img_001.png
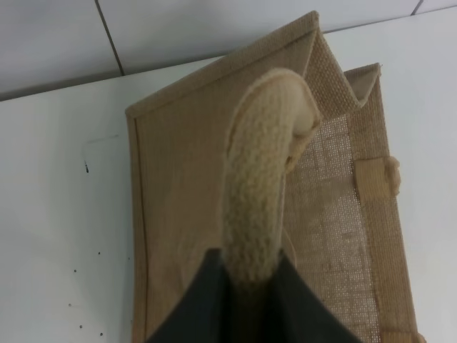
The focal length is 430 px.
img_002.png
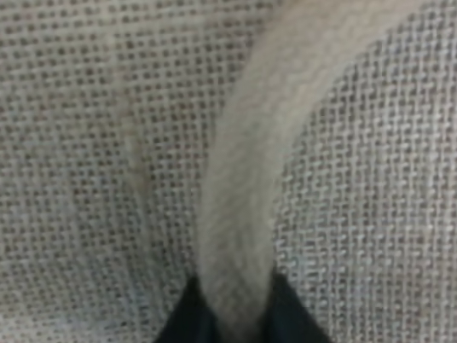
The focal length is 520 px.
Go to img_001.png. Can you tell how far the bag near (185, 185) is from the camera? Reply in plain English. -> The distance between the camera and the bag near (185, 185) comes out to 43.1 centimetres.
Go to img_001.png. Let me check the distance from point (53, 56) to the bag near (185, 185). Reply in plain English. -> The distance separating point (53, 56) and the bag near (185, 185) is roughly 25.1 centimetres.
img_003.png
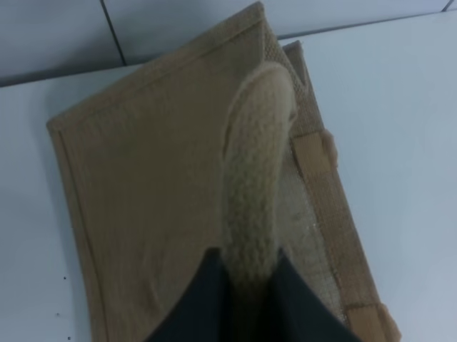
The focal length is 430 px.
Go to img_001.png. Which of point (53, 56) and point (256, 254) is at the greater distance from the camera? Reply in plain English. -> Comparing point (256, 254) and point (53, 56), the more distant object is point (53, 56).
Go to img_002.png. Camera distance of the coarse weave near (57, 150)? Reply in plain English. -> The camera sees the coarse weave near (57, 150) at a depth of 10.6 centimetres.
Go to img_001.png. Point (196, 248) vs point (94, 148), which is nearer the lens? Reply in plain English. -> Point (196, 248) and point (94, 148) differ in depth, and the closer of them is point (196, 248).
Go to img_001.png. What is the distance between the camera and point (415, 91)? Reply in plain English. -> The estimated depth of point (415, 91) from the camera is 57.0 centimetres.
